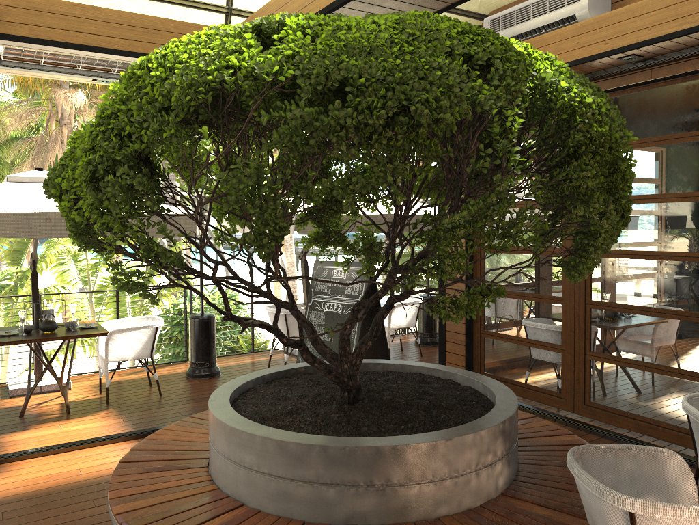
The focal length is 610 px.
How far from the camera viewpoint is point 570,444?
3.34 meters

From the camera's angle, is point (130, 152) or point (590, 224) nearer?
point (130, 152)

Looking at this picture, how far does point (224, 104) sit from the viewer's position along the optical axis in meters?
2.12

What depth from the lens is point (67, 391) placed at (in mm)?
5800

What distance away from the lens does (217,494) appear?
108 inches

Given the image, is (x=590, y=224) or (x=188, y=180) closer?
(x=590, y=224)

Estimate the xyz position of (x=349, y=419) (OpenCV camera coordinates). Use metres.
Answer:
(0.00, 0.79, 2.85)

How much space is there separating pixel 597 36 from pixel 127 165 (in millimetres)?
3764

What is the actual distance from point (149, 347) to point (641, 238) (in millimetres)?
4715

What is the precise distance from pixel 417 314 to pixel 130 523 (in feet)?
19.1

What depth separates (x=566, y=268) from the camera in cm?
261

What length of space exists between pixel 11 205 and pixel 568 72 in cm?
438

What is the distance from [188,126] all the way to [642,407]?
14.7ft

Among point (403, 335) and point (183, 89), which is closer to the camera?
point (183, 89)

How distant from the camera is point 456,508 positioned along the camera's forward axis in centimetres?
256

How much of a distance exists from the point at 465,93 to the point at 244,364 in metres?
6.32

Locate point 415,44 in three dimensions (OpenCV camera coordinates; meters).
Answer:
(0.22, -0.68, 2.01)

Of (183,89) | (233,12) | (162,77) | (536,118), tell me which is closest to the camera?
(183,89)

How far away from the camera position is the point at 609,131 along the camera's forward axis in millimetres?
2202

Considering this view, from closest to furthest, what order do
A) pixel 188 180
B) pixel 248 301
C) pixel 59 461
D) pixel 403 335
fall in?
pixel 188 180 < pixel 59 461 < pixel 403 335 < pixel 248 301

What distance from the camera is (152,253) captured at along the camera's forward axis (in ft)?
6.85

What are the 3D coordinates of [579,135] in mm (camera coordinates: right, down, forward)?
(794, -396, 2085)

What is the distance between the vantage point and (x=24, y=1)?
3.99 meters
